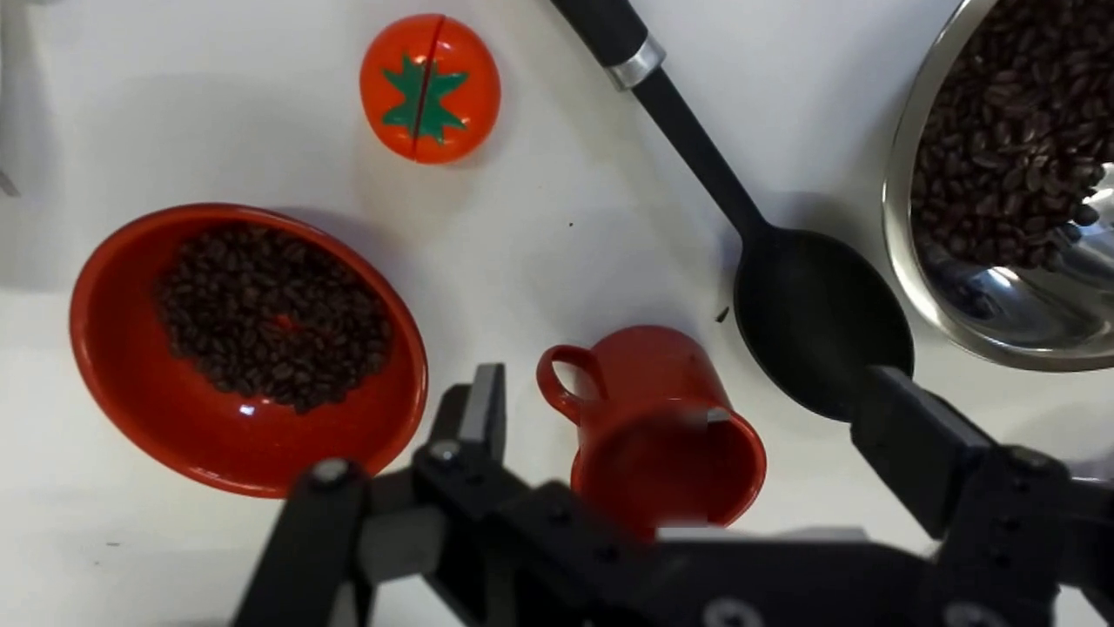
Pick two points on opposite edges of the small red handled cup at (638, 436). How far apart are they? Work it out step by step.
Real size ≈ 7.4 cm
Edges: (574, 458), (731, 406)
Size in the image = √((731 - 574)² + (458 - 406)²) = 165 px
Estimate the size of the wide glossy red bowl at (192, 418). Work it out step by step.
Real size ≈ 16.1 cm
Edges: (83, 268), (413, 434)
Size in the image = √((413 - 83)² + (434 - 268)²) = 369 px
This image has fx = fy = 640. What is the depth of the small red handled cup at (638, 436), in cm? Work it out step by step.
Depth = focal length × real size / size in the image = 640 × 7.4 / 165 = 28.7 cm
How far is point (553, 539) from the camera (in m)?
0.086
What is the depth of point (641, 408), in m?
0.282
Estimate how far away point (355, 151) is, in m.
0.306
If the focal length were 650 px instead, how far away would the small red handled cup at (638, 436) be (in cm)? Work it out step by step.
Depth = focal length × real size / size in the image = 650 × 7.4 / 165 = 29.2 cm
